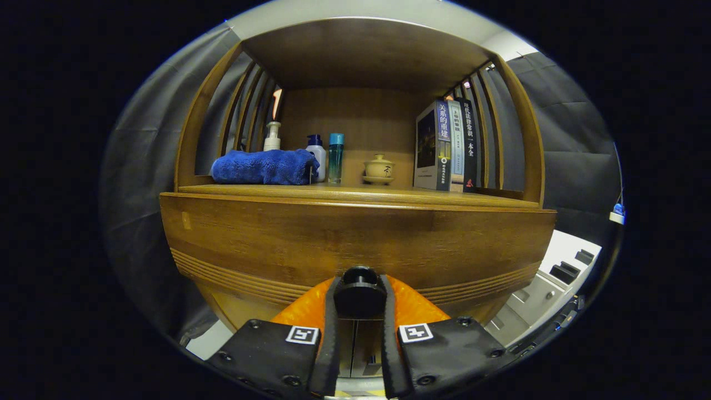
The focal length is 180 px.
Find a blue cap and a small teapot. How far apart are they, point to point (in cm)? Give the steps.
Blue cap: at (336, 136), depth ≈ 44.7 cm
Small teapot: at (379, 167), depth ≈ 44.4 cm
Gap across the image ≈ 14.8 cm
Depth gap = 44.7 - 44.4 = 0.3 cm
Distance = √(gap across the image² + depth gap²) = √(14.8² + 0.3²) = 14.8 cm
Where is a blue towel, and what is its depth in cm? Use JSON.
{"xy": [275, 167], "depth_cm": 24.7}
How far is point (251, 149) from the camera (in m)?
0.38
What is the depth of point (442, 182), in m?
0.35
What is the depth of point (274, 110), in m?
0.46
